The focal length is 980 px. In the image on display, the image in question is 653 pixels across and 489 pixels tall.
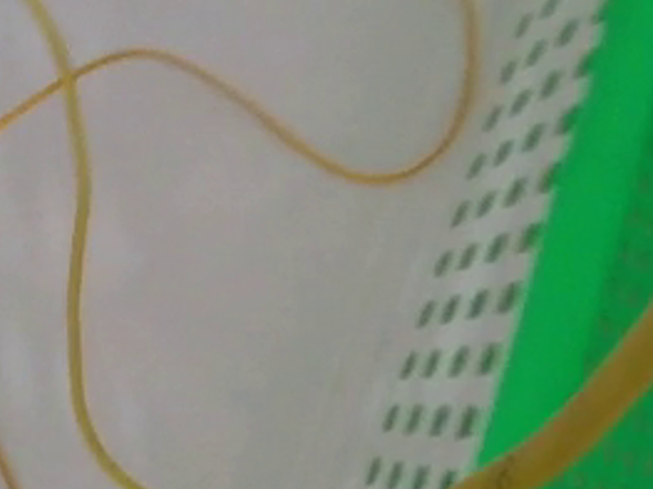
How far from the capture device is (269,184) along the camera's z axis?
0.280 meters

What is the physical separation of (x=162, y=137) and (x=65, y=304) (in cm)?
5.4

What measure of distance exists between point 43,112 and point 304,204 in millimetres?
77

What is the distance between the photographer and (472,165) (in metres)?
0.279

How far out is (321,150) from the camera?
0.285 meters

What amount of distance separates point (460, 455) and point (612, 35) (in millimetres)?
94

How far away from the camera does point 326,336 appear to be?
0.907 ft

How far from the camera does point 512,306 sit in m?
0.217

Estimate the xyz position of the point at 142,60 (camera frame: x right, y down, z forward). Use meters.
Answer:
(-0.052, -0.052, 0.277)

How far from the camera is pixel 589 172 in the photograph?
20.4cm

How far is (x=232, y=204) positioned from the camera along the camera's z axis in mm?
276

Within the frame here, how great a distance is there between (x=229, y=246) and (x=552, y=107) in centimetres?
9.4

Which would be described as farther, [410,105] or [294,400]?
[410,105]

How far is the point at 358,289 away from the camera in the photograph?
280mm

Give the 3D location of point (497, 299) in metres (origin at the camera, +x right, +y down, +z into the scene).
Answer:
(0.039, 0.013, 0.225)

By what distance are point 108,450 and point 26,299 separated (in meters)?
0.047

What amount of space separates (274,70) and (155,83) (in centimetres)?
3.5

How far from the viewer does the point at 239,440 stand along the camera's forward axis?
0.266m

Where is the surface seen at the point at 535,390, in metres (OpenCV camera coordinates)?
(0.041, 0.029, 0.193)
